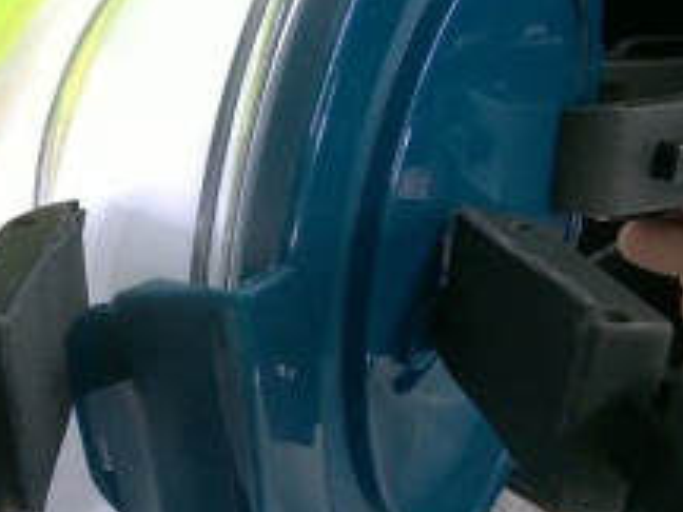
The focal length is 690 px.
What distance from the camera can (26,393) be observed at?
74mm

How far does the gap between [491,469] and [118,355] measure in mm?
120

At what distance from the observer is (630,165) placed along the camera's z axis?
17.7 centimetres

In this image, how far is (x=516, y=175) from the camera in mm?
163

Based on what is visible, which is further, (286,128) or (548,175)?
(548,175)

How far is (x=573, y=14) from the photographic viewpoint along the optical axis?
0.169 m

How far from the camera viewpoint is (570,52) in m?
0.174

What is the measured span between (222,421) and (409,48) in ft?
0.191

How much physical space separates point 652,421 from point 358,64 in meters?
0.053

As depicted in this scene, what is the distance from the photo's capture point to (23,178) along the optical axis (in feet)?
0.644

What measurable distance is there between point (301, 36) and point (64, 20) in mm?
172

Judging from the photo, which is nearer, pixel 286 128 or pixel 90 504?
pixel 286 128

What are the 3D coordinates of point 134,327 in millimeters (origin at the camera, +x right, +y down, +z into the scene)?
(-26, 9, 83)

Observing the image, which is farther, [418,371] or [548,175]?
[548,175]

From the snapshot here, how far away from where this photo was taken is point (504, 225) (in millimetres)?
105

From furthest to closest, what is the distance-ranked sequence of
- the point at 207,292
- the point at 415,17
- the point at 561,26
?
the point at 561,26, the point at 415,17, the point at 207,292

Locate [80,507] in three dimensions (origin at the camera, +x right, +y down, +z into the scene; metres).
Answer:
(-0.072, 0.070, 0.181)

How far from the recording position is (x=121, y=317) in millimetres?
84

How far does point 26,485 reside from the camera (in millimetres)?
73

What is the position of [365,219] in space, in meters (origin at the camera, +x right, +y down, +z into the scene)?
(0.003, -0.005, 0.096)

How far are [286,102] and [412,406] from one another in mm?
66

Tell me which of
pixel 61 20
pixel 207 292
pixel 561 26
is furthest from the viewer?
pixel 61 20

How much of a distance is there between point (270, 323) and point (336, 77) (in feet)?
0.103
